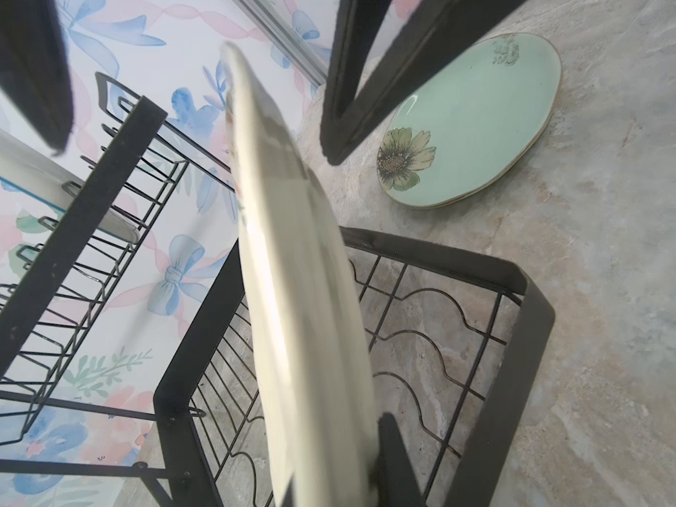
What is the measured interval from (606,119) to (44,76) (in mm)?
327

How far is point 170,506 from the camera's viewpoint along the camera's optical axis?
11.45 inches

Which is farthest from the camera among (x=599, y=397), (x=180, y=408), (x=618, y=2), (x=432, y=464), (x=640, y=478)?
(x=180, y=408)

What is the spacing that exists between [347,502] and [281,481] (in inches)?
0.52

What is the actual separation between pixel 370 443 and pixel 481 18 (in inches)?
3.66

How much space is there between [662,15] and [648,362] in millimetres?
257

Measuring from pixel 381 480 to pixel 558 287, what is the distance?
208 mm

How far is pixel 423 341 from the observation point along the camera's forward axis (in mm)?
278

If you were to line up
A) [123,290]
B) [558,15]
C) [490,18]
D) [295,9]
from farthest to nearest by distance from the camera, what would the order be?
[295,9] → [123,290] → [558,15] → [490,18]

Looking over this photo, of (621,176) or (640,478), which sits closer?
(640,478)

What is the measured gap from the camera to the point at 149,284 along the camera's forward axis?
23.84 inches

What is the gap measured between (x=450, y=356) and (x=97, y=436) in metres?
0.63

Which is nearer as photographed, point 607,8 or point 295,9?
point 607,8

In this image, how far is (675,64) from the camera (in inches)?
8.87

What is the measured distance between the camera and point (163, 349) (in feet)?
2.06

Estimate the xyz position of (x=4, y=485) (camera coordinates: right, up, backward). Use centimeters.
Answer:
(-50.0, -32.4, -51.6)

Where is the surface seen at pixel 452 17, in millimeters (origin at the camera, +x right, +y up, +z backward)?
(26, 50, -72)

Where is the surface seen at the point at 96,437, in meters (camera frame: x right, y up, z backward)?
(-0.410, -0.291, -0.578)

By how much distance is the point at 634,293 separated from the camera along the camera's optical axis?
0.626 feet

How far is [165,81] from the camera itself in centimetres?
59.3

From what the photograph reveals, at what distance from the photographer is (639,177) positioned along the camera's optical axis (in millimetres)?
214

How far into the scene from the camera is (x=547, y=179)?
25.9cm

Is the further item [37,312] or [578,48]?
[578,48]
